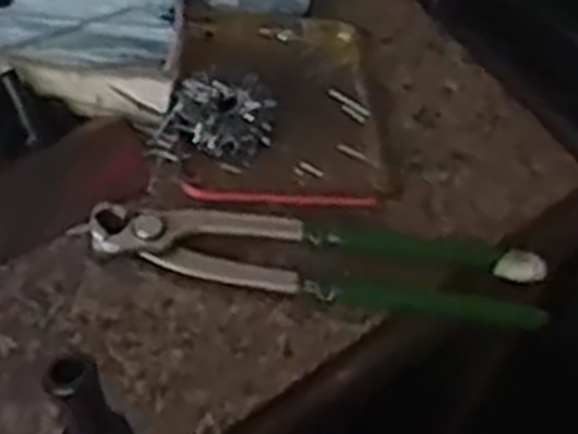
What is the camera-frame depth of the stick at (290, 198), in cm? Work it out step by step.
Opposite edges: (182, 190), (376, 205)
Actual size across the view ≈ 9.0 cm
Size in the image = √((376 − 182)² + (205 − 190)²) = 195 px
Focal length ≈ 1140 px
Depth = focal length × actual size / size in the image = 1140 × 9.0 / 195 = 52.6 cm
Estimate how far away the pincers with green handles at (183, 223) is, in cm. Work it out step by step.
Opposite edges: (88, 217), (543, 279)
Actual size across the view ≈ 20.3 cm
Size in the image = √((543 − 88)² + (279 − 217)²) = 459 px
Depth = focal length × actual size / size in the image = 1140 × 20.3 / 459 = 50.4 cm
